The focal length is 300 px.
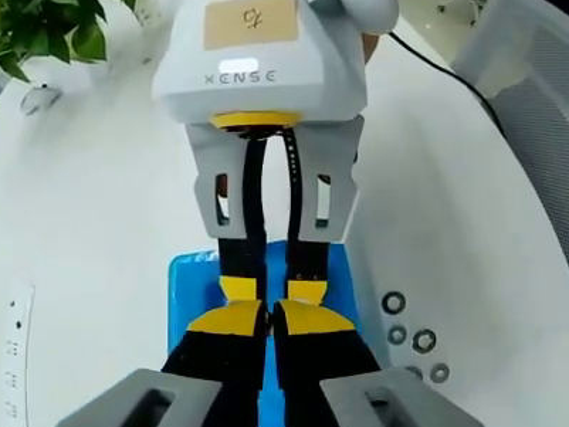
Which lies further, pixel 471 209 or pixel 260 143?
pixel 471 209

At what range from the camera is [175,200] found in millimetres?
295

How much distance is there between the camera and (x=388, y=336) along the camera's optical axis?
20.7 cm

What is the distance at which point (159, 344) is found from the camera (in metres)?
0.224

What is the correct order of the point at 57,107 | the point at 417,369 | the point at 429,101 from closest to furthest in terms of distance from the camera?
the point at 417,369 → the point at 429,101 → the point at 57,107

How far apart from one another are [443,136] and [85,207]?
42.2 centimetres

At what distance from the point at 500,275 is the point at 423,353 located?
3.78 inches

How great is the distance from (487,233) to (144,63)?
58.2cm

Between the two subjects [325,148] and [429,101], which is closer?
[325,148]

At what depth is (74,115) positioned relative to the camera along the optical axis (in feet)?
1.358

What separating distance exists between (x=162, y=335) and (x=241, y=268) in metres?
0.130

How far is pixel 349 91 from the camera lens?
0.083 m

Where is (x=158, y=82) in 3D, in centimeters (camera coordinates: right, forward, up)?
(-3.6, 7.4, 3.6)

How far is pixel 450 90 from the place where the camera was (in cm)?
32.1

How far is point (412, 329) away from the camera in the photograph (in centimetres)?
20.6

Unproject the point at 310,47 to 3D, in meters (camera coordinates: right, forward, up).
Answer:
(0.007, 0.067, 0.041)

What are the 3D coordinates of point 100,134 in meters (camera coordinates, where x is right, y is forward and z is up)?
(-0.274, 0.373, 0.109)

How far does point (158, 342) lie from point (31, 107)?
1.965 feet

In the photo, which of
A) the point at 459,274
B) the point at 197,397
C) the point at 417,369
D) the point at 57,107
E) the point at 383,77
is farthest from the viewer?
the point at 57,107

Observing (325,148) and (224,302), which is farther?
(224,302)

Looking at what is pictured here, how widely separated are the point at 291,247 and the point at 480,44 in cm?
37.9

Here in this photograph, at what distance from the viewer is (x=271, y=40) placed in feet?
0.219

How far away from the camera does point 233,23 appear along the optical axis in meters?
0.067
